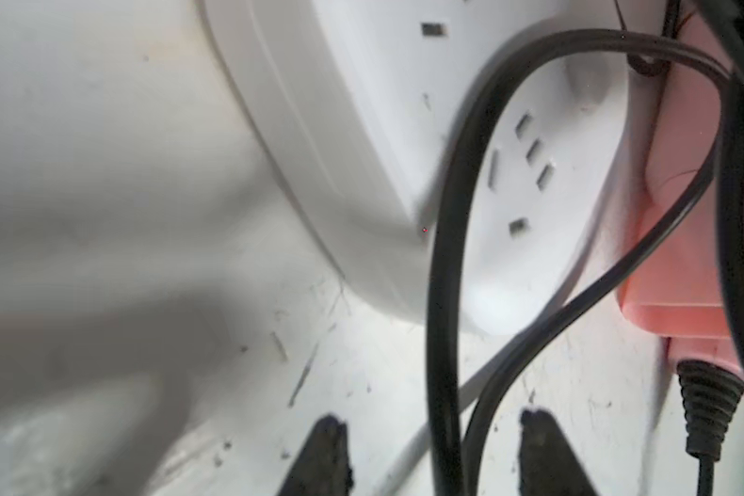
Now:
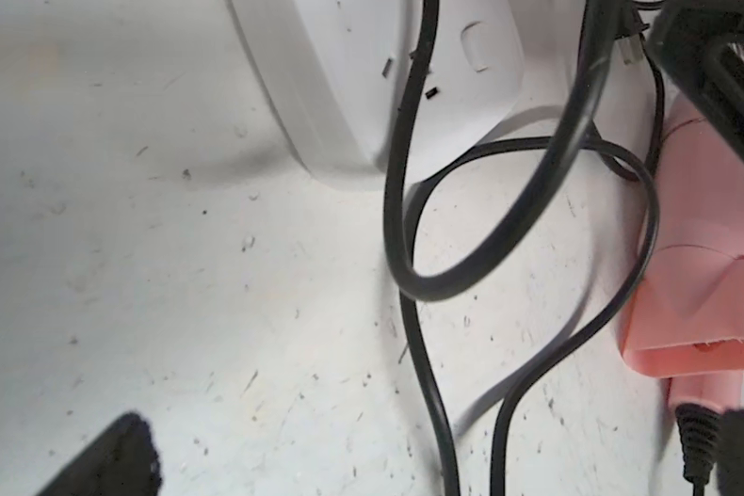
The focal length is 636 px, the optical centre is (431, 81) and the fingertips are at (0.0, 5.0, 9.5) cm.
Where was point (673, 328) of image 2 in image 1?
[698, 285]
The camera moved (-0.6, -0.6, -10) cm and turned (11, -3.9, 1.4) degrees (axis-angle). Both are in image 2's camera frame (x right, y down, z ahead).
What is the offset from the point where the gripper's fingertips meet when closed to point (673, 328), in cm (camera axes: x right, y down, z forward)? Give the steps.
In image 1: (698, 285)
Lens distortion: small
Corrected for the turn = (698, 285) rotated by (-11, 3.9, -1.4) degrees = (784, 432)
Disparity in x = 784 - 673 = 111 px
Pixels from centre = 784 - 431 = 353 px
Depth = (focal length * move right - pixels from centre * move ahead) / disparity = (636 * (-0.6) - 353 * (-10)) / 111 = (-381.6 - (-3530)) / 111 = 3148.4 / 111 = 28.4 cm
Right of the camera ~ 10.9 cm
Down from the camera ~ 10.3 cm
From the fingertips = (right, down, depth) - fingertips = (10.9, 10.3, 28.4) - (0.0, 5.0, 9.5) = (10.9, 5.3, 18.9) cm
If I closed now, would that point be between the fingertips? no
